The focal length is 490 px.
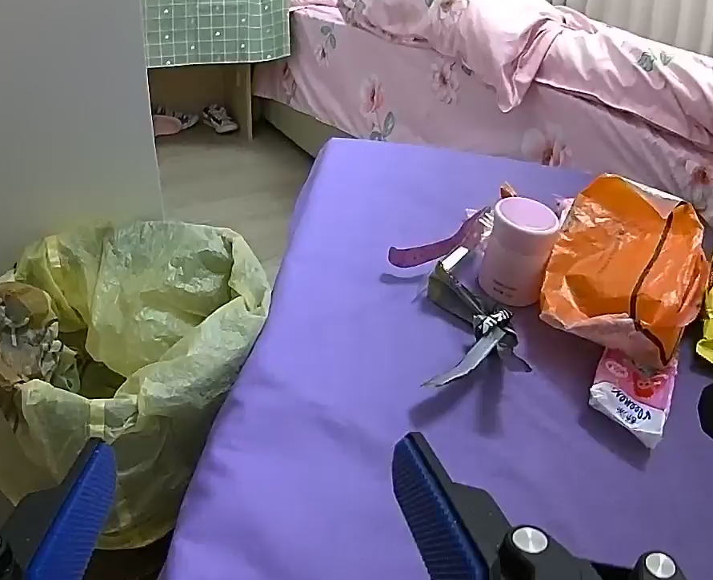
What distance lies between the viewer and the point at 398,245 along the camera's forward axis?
418 mm

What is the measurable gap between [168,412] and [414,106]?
105.3 cm

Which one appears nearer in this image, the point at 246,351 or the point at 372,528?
the point at 372,528

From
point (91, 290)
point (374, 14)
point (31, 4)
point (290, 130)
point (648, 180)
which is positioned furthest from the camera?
point (290, 130)

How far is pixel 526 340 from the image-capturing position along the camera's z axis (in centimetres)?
33.7

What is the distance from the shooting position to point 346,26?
1289 mm

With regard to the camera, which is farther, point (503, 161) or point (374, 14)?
point (374, 14)

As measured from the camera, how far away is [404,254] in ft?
1.240

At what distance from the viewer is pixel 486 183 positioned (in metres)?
0.540

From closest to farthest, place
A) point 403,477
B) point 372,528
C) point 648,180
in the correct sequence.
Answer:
point 403,477 → point 372,528 → point 648,180

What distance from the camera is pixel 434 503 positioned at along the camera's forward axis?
0.292 feet

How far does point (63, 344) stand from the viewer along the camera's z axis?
13.89 inches

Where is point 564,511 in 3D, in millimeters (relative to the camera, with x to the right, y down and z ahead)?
(118, 114, 230)

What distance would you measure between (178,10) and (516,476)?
177.8 centimetres

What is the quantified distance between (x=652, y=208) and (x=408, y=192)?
0.247m

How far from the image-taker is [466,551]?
2.91 inches

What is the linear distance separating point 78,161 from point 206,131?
1.800 metres

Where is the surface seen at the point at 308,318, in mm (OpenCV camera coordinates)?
(-32, 19, 333)

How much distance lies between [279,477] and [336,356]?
93 millimetres

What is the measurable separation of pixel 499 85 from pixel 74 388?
0.788 metres

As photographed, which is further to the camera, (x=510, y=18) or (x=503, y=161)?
(x=510, y=18)

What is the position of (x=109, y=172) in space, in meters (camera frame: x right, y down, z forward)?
(-0.203, -0.103, 0.368)

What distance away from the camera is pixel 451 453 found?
0.840 feet
